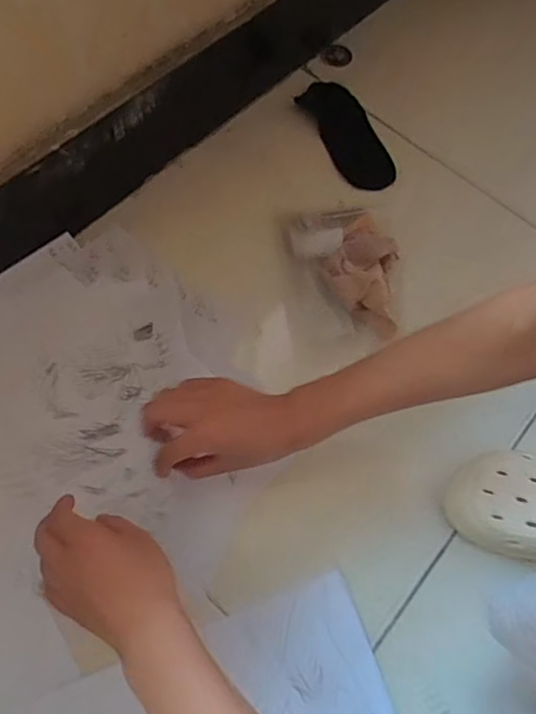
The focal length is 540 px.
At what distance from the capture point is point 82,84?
0.541 meters

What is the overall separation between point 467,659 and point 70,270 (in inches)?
22.16

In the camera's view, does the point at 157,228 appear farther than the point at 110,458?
Yes

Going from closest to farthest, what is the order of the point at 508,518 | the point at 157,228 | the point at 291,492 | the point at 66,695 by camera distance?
1. the point at 66,695
2. the point at 508,518
3. the point at 291,492
4. the point at 157,228

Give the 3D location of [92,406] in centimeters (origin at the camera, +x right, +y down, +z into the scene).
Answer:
(-18.0, 5.0, 55.4)

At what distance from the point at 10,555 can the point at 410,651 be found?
0.377m

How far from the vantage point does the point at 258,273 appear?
2.076ft

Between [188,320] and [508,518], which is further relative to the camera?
[188,320]

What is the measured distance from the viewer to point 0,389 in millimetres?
557

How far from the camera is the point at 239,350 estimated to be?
602mm

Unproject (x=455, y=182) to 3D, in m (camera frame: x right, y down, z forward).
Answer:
(0.253, -0.235, 0.730)

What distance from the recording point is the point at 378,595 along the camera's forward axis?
1.686 feet

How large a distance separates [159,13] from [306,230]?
27.6 cm

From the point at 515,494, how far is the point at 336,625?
208mm

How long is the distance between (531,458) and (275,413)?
282mm

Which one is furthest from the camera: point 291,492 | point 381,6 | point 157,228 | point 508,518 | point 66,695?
point 381,6

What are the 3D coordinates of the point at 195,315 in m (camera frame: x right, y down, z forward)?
(-0.082, -0.047, 0.612)

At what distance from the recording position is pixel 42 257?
610 mm

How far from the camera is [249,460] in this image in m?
0.452

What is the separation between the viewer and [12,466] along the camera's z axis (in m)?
0.533

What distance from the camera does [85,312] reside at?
597 mm

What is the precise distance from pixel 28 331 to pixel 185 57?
352mm

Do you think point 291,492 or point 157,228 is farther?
point 157,228
